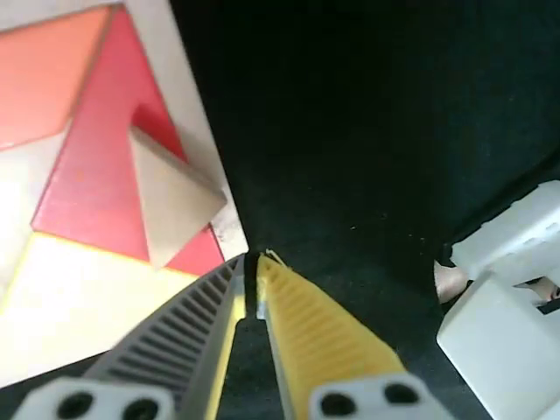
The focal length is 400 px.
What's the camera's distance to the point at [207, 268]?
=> 5.6 inches.
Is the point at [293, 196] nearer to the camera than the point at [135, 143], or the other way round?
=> The point at [135, 143].
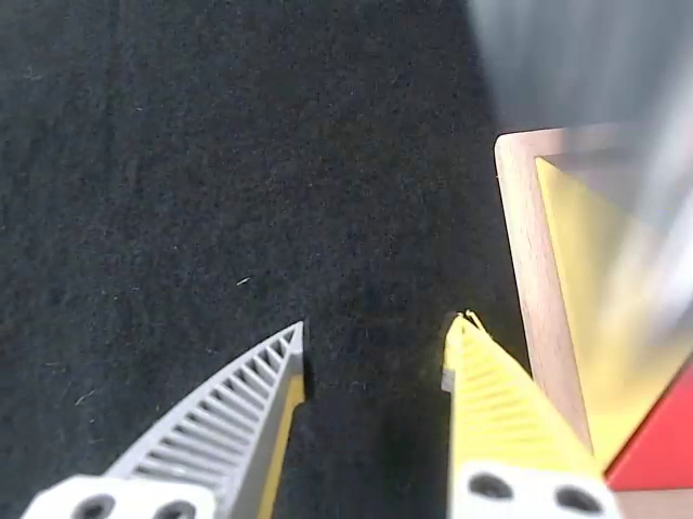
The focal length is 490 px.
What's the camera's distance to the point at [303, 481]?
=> 5.5 inches.
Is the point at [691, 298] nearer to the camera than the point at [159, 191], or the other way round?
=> The point at [691, 298].
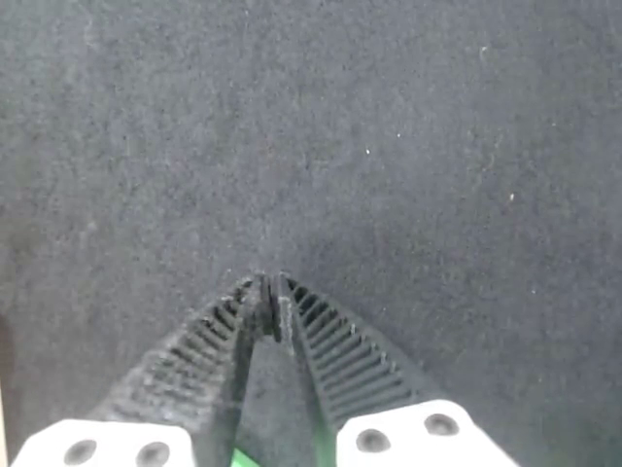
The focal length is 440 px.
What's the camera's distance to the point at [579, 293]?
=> 5.7 inches.
